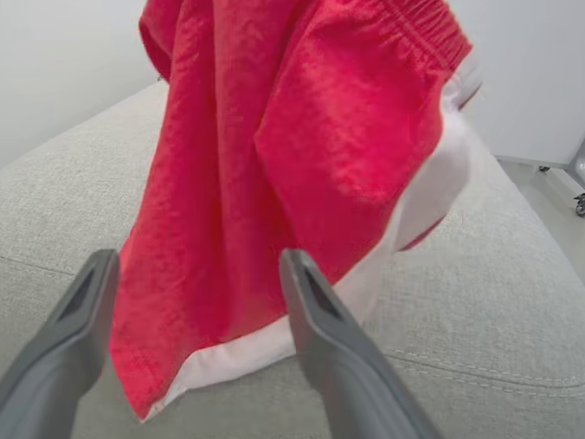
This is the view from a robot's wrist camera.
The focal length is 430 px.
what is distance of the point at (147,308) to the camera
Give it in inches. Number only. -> 8.4
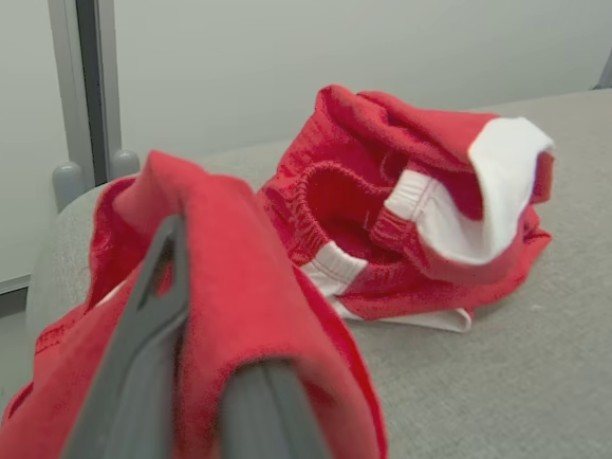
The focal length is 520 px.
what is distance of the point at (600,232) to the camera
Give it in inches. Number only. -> 14.5
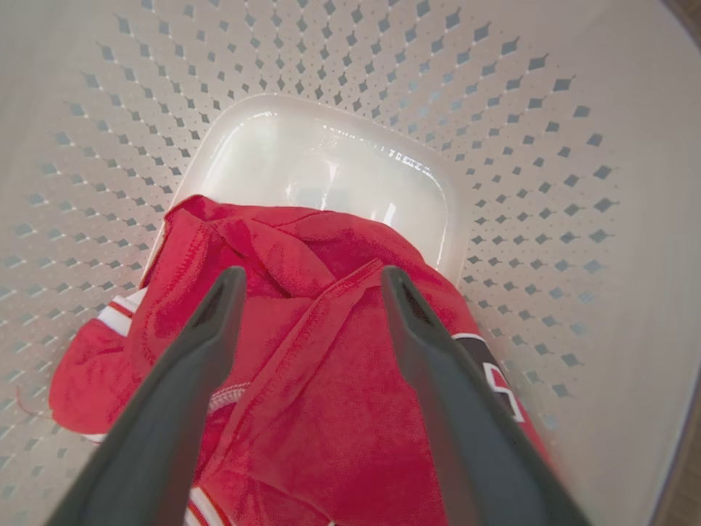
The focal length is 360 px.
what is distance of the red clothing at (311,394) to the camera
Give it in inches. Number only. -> 6.3
